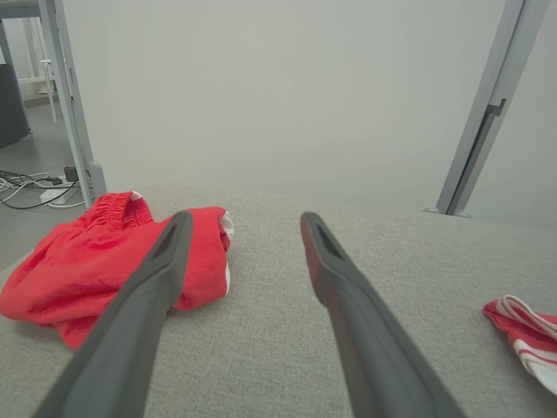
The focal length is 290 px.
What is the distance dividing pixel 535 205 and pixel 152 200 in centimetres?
83.1

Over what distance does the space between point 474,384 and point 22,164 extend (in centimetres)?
192.5

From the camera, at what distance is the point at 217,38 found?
0.619 meters

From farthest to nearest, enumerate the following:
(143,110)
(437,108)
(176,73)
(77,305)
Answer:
(143,110), (176,73), (437,108), (77,305)

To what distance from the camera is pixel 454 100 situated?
0.605 meters

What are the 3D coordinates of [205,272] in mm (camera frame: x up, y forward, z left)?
(-48, 211, 55)

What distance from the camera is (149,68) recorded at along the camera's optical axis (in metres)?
0.674

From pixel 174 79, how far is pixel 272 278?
2.025 ft

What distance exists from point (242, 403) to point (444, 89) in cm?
67.0

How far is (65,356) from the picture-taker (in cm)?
19.1

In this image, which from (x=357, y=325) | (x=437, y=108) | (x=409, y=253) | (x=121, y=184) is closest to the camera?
(x=357, y=325)

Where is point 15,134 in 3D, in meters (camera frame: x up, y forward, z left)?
(0.463, 1.576, 1.628)

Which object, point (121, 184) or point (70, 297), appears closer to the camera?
point (70, 297)

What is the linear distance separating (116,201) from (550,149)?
83.6 cm

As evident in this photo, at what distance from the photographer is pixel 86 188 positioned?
37.40 inches

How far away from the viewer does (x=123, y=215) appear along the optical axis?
1.075 ft

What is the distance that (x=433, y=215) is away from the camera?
17.01 inches

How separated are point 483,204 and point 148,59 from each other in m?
0.889

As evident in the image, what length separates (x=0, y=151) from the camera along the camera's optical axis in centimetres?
153.5

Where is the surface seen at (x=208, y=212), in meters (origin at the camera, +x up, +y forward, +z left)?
(-0.003, 0.239, 0.060)

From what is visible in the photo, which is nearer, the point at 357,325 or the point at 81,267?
the point at 357,325

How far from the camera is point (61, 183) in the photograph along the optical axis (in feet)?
3.838

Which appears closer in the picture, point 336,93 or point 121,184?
point 336,93
